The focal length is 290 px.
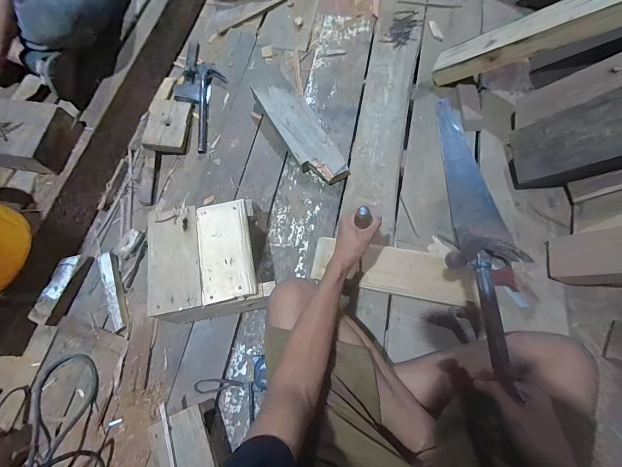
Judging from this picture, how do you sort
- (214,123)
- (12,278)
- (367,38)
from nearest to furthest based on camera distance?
(12,278)
(214,123)
(367,38)

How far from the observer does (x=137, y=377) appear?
64.9cm

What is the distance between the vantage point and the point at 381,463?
419mm

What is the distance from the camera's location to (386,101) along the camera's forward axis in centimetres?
88.2

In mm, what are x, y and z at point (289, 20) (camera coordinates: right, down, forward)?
(-76, -741, 1022)

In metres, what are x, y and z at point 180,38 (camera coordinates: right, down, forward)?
(-0.436, -0.648, 0.976)

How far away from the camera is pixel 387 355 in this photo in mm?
636

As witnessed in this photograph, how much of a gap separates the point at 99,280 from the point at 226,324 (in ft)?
1.198

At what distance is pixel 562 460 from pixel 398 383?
25.5 centimetres

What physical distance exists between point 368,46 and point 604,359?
1028 millimetres

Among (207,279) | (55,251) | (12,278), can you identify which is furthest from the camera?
(55,251)

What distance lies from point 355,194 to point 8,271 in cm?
81.0

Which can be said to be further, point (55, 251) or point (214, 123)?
point (214, 123)

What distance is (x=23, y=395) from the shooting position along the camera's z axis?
668mm

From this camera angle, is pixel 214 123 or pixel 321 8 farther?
pixel 321 8

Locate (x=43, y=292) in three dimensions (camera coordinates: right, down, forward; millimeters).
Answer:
(-645, 142, 705)

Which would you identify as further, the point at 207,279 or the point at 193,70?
the point at 193,70

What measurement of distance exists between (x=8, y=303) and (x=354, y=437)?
776mm

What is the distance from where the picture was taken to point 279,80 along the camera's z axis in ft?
2.733

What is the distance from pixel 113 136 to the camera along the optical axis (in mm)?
811

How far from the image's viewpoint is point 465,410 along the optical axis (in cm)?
48.0

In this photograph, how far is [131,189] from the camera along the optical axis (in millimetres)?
828

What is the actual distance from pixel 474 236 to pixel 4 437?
1.128 m
